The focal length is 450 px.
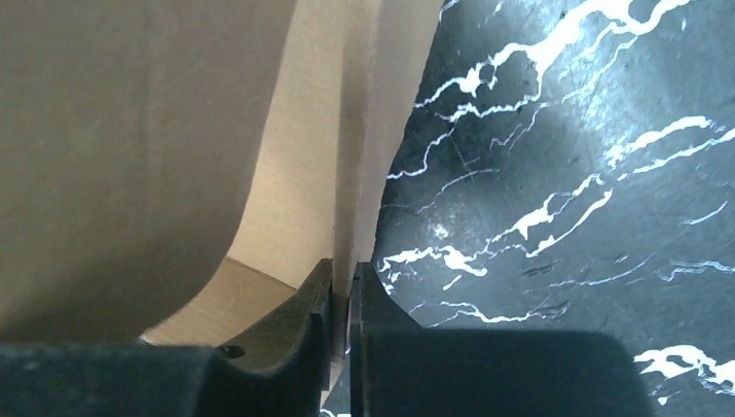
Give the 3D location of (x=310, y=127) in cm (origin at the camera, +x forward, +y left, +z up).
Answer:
(19.4, 2.5, 3.5)

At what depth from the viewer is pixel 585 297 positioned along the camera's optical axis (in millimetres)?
201

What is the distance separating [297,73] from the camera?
18.7cm

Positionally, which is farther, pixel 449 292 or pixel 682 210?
pixel 449 292

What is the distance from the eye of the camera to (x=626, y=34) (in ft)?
0.54

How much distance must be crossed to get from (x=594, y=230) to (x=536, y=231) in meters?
0.02

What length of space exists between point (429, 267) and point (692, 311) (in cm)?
11.5

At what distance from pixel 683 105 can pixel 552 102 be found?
0.151 feet

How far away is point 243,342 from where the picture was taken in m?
0.08

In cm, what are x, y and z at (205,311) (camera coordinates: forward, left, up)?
(20.7, 7.6, -4.8)

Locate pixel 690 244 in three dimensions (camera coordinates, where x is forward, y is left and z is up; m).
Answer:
(0.181, -0.133, -0.015)

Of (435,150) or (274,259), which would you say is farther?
(274,259)

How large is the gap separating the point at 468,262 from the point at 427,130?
0.07m

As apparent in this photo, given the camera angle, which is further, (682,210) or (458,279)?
(458,279)

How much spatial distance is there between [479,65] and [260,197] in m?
0.12

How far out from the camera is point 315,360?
0.338ft

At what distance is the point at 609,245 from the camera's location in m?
0.19

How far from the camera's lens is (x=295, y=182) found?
0.679 ft

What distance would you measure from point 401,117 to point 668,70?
0.10 m

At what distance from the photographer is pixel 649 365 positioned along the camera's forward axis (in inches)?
1.28

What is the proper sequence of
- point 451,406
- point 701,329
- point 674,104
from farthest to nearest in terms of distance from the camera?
1. point 701,329
2. point 674,104
3. point 451,406

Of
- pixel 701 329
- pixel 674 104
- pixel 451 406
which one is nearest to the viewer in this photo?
pixel 451 406

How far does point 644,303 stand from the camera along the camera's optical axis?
19.5 centimetres
